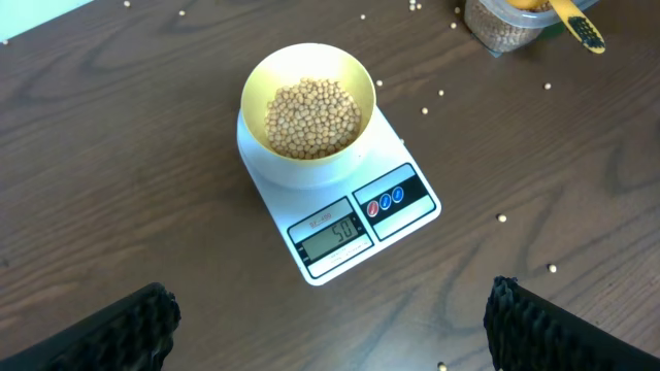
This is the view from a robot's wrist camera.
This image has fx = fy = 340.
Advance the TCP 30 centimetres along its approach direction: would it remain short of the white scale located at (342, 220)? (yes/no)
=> no
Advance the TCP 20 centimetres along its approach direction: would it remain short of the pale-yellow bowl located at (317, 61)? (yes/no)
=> yes
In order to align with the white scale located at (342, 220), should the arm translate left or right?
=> I'm going with right.
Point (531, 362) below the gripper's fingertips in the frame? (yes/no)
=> Yes.
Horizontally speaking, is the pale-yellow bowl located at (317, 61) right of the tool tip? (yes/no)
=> no
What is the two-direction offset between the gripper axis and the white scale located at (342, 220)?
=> Aligning the claw with the white scale located at (342, 220) in the gripper's own frame takes 1.0 centimetres right and 10.1 centimetres down.
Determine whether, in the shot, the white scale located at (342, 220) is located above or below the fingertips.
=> In the shot, the white scale located at (342, 220) is above the fingertips.
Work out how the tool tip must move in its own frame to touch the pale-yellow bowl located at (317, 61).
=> Go 1.5 centimetres left, 3.8 centimetres up and 27.8 centimetres forward.
